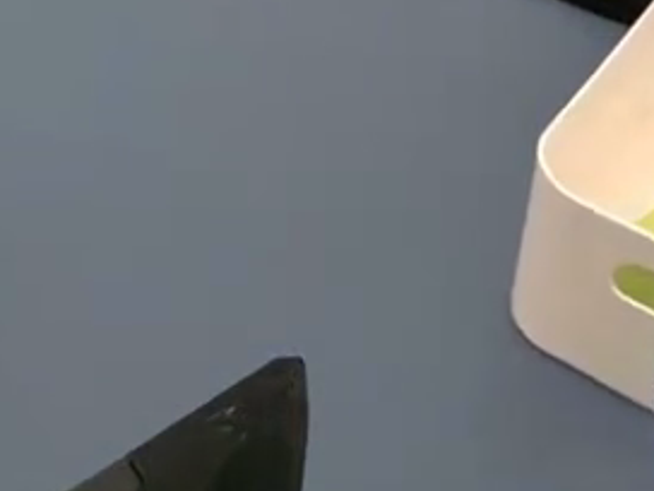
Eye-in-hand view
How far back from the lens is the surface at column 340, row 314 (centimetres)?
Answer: The depth is 29.3 centimetres.
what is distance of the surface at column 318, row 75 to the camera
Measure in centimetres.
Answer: Maybe 39.1 centimetres.
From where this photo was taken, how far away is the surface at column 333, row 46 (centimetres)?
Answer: Estimated at 40.9 centimetres.
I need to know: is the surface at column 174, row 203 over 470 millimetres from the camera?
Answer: no
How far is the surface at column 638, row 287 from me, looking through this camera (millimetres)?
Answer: Roughly 245 millimetres from the viewpoint.
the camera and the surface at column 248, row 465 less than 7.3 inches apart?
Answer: yes
